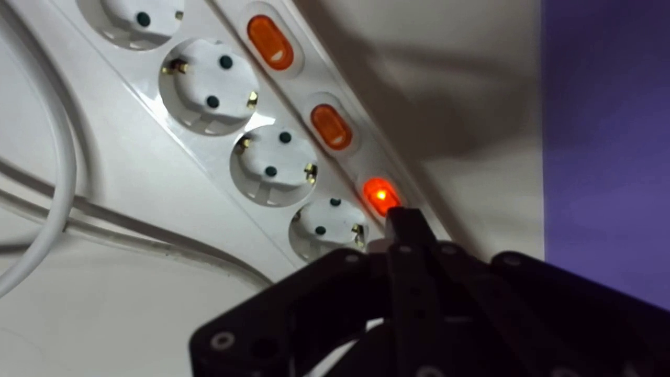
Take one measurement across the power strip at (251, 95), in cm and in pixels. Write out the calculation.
Real size ≈ 7.5 cm
Opposite edges: (193, 159), (311, 32)
Size in pixels = √((311 − 193)² + (159 − 32)²) = 173 px
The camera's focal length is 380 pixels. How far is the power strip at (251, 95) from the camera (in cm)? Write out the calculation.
Depth = focal length × real size ÷ size in pixels = 380 × 7.5 ÷ 173 = 16.5 cm
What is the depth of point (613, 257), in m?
0.250
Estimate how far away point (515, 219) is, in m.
0.234
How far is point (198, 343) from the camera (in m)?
0.083
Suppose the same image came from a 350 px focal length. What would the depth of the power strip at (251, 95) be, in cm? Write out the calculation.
Depth = focal length × real size ÷ size in pixels = 350 × 7.5 ÷ 173 = 15.2 cm
